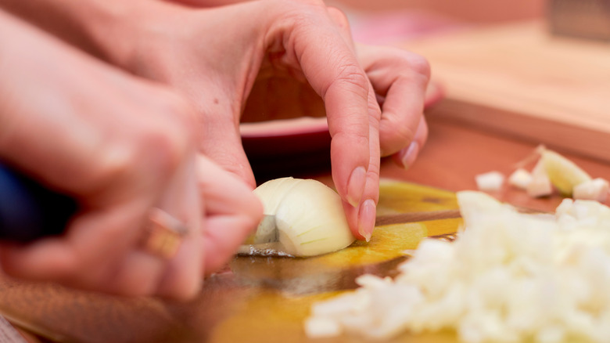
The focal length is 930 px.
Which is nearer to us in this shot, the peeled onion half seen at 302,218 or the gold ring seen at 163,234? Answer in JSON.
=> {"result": "gold ring"}
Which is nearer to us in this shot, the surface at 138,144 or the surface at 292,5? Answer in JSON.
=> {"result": "surface at 138,144"}
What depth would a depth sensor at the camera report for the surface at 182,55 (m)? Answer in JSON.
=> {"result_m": 0.45}
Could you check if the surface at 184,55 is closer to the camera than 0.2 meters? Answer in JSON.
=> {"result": false}
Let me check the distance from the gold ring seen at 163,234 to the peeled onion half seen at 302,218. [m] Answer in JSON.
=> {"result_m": 0.11}
